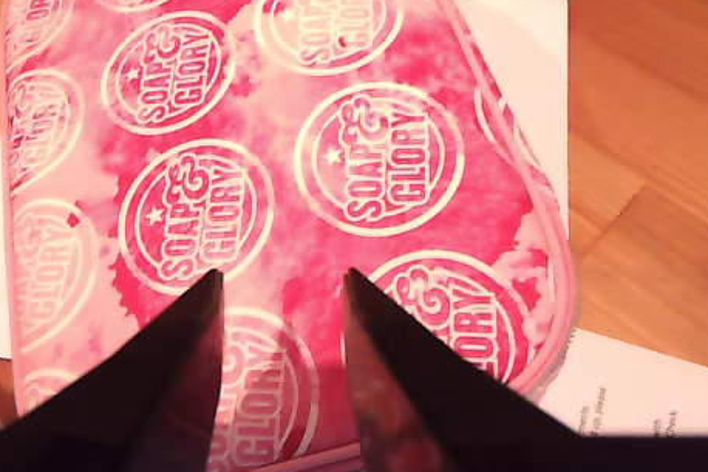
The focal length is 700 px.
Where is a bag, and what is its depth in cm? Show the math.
Pixel: (277, 112)
Edge pixels: (8, 269), (494, 80)
Apparent size = sqrt((494 - 8)**2 + (269 - 80)**2) = 521 px
Actual size ~ 18.0 cm
Distance from the camera = focal length * actual size / apparent size = 700 * 18.0 / 521 = 24.2 cm
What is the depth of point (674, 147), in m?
0.308
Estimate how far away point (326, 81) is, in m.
0.249
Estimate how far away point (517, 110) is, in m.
0.334
